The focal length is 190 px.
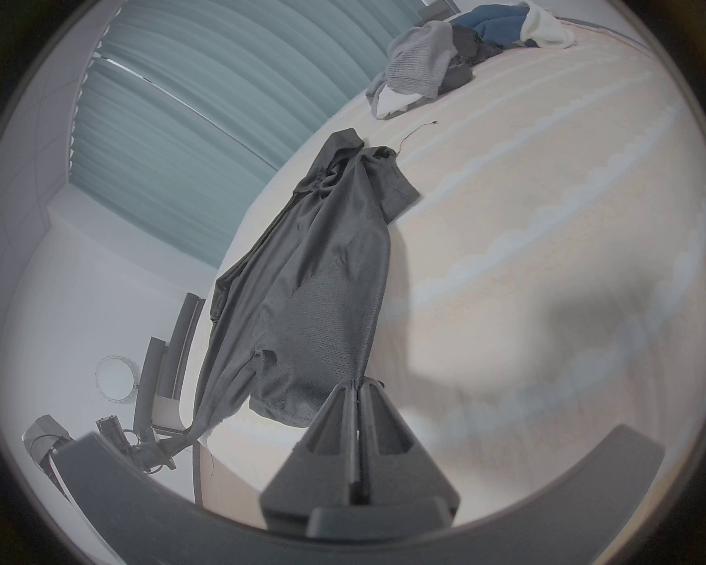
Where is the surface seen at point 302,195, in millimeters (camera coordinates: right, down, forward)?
(-93, -162, 326)

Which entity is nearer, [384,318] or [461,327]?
[461,327]

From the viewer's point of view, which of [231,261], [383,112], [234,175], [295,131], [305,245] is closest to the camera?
[305,245]

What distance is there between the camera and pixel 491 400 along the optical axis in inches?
2.57

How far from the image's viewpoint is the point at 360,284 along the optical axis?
13.0 centimetres

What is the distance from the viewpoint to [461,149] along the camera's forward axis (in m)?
0.136

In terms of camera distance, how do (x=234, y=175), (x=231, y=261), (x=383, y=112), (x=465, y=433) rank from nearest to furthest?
(x=465, y=433) < (x=383, y=112) < (x=231, y=261) < (x=234, y=175)

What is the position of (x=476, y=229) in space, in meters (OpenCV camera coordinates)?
(0.077, -0.033, 0.103)

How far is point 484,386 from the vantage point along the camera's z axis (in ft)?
0.230

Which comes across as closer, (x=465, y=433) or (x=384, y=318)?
(x=465, y=433)

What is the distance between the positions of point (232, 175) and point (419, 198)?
6.024 feet

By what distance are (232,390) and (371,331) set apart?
0.216 meters

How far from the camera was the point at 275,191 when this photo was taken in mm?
701

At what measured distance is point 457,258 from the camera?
0.106 metres

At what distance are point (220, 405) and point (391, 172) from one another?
0.373m

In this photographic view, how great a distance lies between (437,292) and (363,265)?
54 millimetres

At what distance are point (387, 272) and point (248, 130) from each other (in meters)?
1.698

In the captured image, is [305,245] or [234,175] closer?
[305,245]

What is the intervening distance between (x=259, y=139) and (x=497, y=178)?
1688 millimetres

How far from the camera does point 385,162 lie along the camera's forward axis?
0.620 ft

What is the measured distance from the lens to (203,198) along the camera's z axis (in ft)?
4.750

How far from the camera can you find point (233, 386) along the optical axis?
201 millimetres

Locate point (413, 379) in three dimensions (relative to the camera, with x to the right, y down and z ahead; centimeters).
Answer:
(3.3, 5.2, 9.4)
